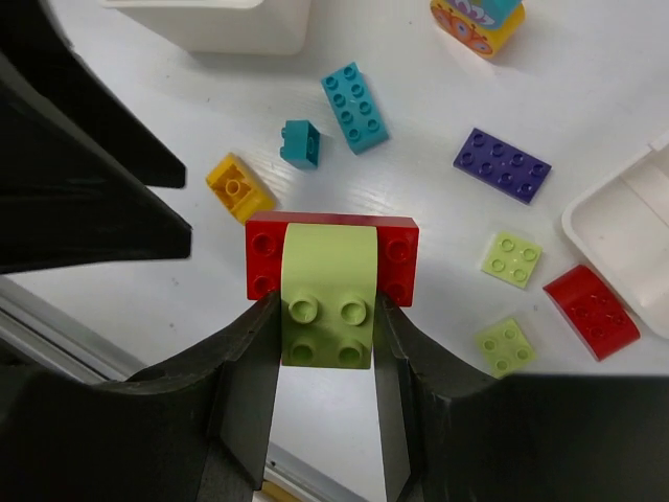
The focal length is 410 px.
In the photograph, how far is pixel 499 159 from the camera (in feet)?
0.997

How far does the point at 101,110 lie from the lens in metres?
0.197

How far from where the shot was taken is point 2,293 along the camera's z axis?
426 mm

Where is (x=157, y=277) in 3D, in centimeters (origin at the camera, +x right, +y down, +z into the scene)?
(-17.4, 2.8, 38.1)

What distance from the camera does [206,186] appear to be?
37.2 centimetres

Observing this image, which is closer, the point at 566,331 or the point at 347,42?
the point at 566,331

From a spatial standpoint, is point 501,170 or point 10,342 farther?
point 10,342

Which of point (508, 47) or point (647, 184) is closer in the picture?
point (647, 184)

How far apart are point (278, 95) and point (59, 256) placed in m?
0.265

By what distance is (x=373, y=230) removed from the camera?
0.144 metres

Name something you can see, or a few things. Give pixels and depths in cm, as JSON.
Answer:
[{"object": "red brick", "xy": [399, 254], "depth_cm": 14.9}, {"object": "lime brick", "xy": [327, 288], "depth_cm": 13.3}]

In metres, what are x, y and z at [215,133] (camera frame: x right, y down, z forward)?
(-0.117, -0.105, 0.373)

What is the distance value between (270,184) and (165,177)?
143 mm

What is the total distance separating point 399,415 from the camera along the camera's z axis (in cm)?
7.1

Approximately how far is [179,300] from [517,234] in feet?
0.968

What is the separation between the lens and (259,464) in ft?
0.345

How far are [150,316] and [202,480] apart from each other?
34.9 centimetres

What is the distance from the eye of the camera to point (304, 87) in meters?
0.354
